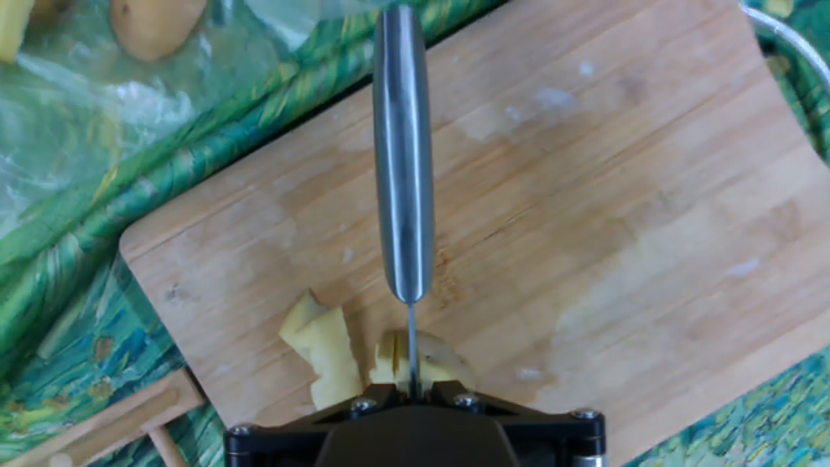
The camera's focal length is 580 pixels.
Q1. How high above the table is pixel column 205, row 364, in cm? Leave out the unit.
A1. 1.6

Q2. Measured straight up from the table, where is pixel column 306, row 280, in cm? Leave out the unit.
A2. 1.5

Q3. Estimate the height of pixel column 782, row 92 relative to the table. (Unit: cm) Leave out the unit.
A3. 0.0

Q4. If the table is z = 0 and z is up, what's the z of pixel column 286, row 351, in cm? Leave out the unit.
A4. 1.6

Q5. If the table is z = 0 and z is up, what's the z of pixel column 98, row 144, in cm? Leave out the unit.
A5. 0.0

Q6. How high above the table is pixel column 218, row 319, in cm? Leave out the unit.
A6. 1.6

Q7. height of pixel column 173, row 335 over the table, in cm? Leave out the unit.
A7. 1.6

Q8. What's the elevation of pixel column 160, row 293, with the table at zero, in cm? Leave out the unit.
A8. 1.6

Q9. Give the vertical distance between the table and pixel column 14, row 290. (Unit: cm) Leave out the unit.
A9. 2.5

